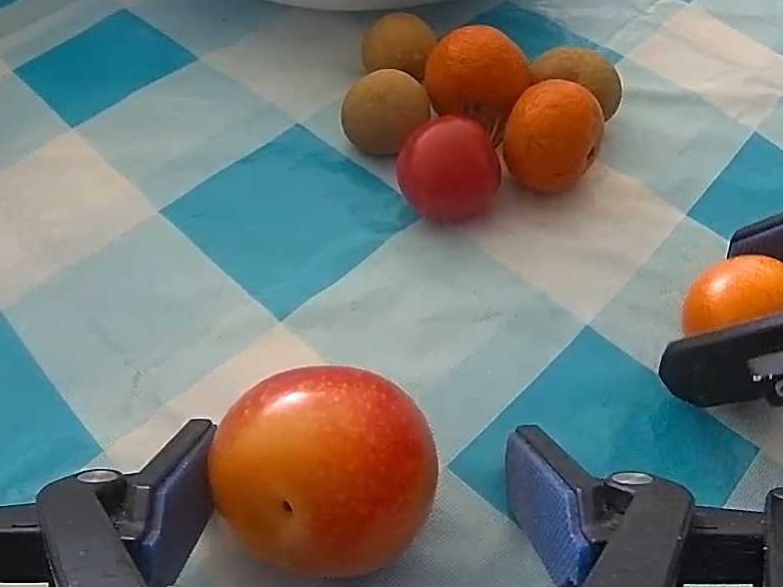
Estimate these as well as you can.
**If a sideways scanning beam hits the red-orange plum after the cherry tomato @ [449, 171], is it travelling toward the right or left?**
left

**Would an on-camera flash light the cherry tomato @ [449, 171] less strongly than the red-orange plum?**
yes

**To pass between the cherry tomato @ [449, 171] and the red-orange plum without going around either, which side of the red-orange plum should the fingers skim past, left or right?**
right

